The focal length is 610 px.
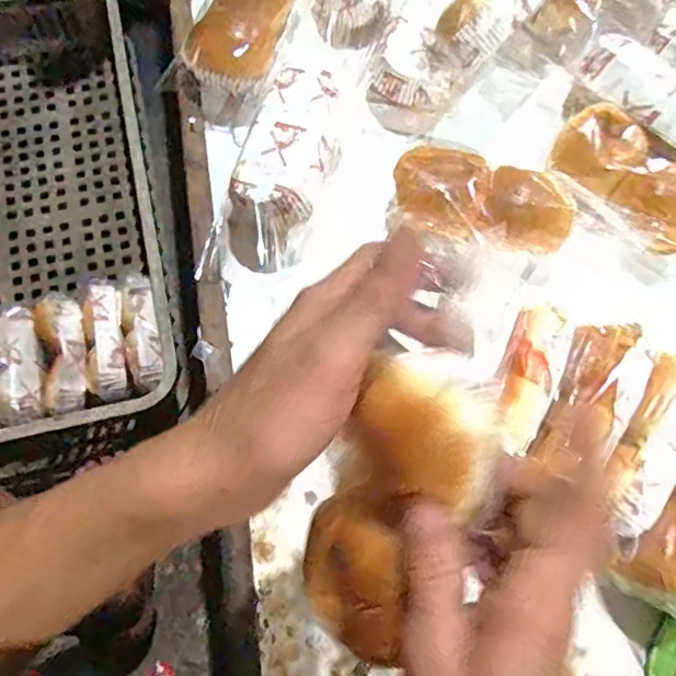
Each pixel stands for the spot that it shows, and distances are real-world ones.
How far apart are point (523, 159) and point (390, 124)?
0.397ft

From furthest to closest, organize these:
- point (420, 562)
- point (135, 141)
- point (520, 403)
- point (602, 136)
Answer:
1. point (135, 141)
2. point (602, 136)
3. point (520, 403)
4. point (420, 562)

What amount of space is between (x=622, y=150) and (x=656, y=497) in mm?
274

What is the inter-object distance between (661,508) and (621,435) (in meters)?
0.051

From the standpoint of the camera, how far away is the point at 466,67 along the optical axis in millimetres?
484

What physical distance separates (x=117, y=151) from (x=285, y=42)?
0.364 meters

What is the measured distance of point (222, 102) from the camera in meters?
0.520

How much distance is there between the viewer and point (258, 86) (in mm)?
519

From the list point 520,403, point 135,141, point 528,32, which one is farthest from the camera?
point 135,141

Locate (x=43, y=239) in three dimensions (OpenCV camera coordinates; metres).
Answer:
(-0.381, -0.128, 0.778)

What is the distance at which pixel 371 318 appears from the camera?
21.8cm

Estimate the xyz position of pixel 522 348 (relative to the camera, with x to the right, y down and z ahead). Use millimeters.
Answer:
(126, 7, 419)

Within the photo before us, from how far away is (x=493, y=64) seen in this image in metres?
0.566

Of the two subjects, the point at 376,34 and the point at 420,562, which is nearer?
the point at 420,562

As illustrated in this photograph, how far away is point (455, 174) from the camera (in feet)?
1.562

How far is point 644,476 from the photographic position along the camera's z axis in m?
0.400

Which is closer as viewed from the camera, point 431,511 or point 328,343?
point 328,343

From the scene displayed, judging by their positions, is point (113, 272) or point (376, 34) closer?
point (376, 34)

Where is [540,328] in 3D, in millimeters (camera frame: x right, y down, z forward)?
(140, -7, 424)

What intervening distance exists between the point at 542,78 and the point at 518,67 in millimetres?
24

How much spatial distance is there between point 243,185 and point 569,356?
0.263 m

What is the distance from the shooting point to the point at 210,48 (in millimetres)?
497

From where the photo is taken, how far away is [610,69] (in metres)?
0.504
